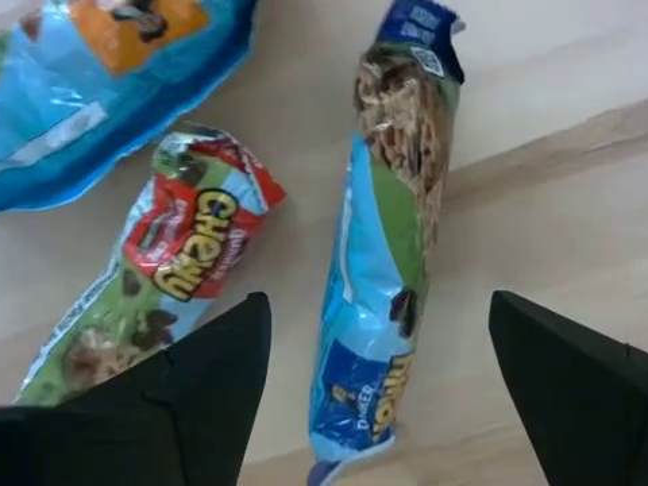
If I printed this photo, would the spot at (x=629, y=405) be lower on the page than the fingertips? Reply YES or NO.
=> YES
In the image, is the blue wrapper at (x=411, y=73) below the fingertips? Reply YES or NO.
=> NO
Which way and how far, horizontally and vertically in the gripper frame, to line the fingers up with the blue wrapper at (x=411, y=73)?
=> right 0.3 cm, up 5.6 cm
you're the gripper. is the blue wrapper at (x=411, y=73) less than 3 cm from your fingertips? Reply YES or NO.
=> NO
